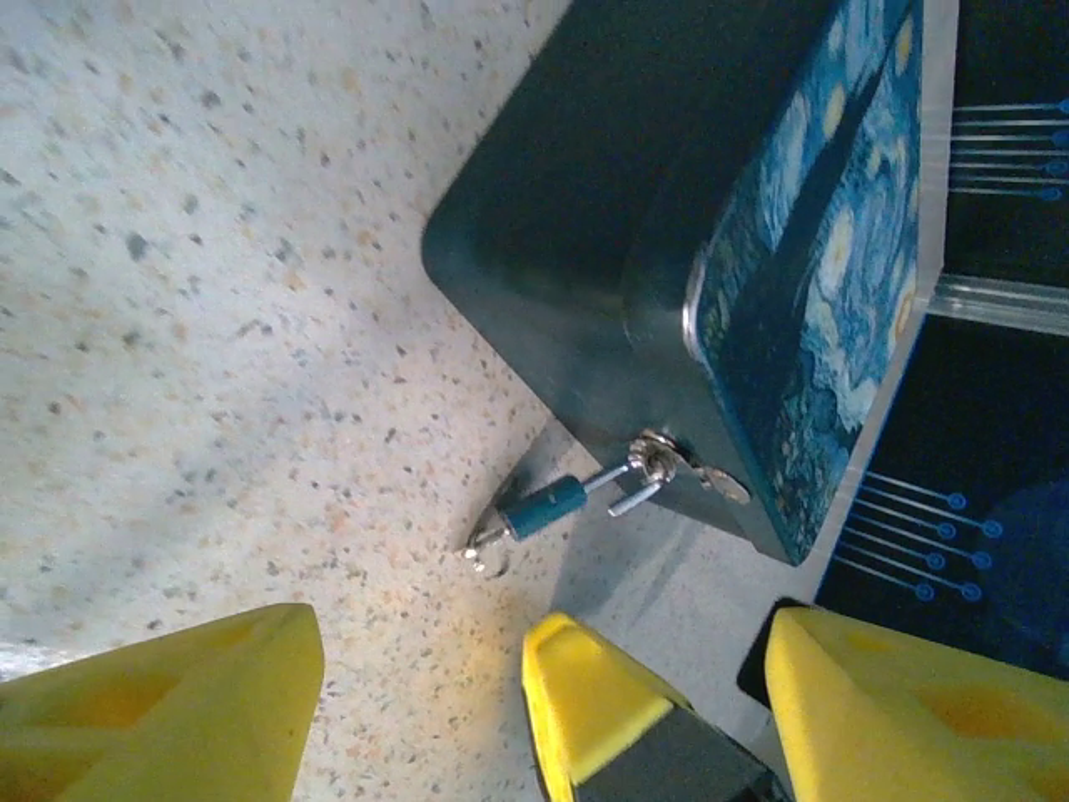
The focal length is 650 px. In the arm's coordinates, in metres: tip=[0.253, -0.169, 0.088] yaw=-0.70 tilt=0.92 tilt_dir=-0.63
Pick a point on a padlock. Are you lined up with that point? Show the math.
Padlock: at (548, 502)
Going straight down, the gripper lands at: (250, 469)
Offset right in the image ≈ 0.076 m
Offset up in the image ≈ -0.037 m
Image right, in the arm's axes = (cos(yaw), sin(yaw)) = (cos(-0.70), sin(-0.70)) = (0.765, -0.644)
Image up, in the arm's axes = (-sin(yaw), cos(yaw)) = (0.644, 0.765)
Move = offset right * image right + offset up * image up = 0.076 * (0.765, -0.644) + (-0.037) * (0.644, 0.765) = (0.034, -0.077) m
Target = tip + move = (0.253, -0.169) + (0.034, -0.077) = (0.287, -0.246) m
Length of the move = sqrt(0.034^2 + (-0.077)^2) = 0.084 m
Lined up (within 0.02 m)? 0.084 >= 0.02, so no
